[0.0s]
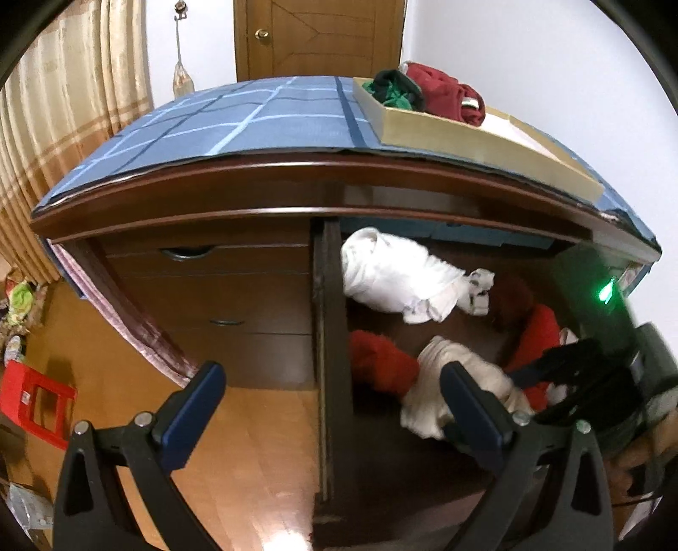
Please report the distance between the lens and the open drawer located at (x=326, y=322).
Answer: about 15.7cm
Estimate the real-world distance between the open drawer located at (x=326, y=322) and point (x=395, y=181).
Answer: about 10.8cm
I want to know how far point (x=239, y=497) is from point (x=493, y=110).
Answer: about 112.5cm
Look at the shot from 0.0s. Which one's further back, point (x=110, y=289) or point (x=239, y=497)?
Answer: point (x=239, y=497)
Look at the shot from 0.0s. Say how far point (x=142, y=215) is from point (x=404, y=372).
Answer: about 25.0cm
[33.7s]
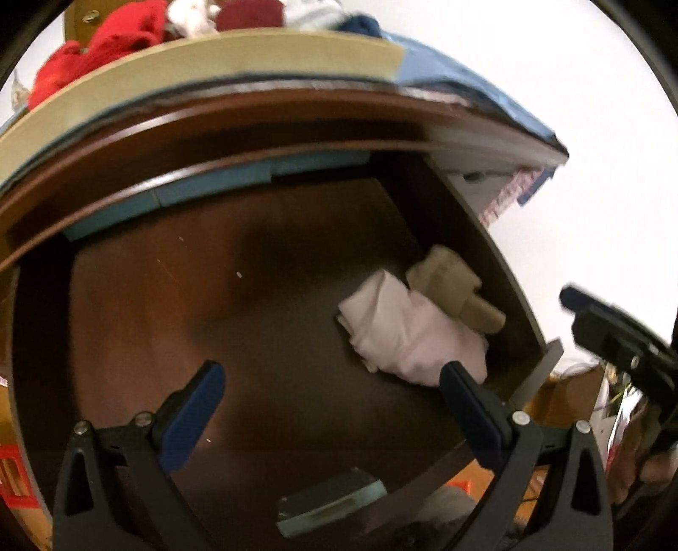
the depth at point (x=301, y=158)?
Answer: about 24.8cm
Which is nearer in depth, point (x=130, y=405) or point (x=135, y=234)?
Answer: point (x=130, y=405)
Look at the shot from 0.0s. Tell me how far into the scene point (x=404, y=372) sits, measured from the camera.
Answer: about 17.7cm
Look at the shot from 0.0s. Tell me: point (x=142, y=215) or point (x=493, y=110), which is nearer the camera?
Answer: point (x=142, y=215)
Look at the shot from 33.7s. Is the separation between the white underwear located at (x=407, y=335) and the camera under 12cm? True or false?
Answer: false
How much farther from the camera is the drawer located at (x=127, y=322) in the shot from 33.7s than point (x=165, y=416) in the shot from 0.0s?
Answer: 10.4cm
